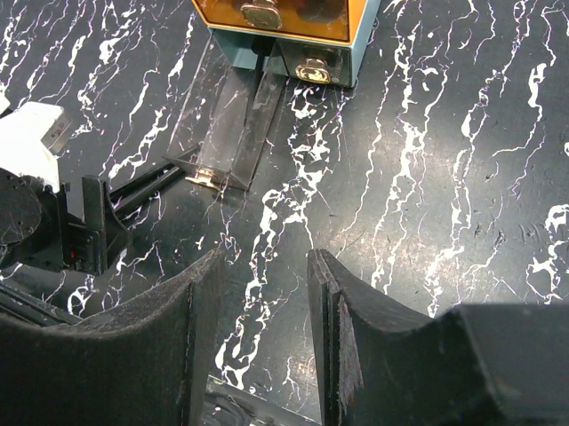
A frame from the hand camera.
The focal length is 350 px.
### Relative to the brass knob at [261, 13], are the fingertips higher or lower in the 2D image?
Lower

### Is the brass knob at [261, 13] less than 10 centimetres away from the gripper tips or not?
No

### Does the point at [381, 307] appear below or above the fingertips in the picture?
Below

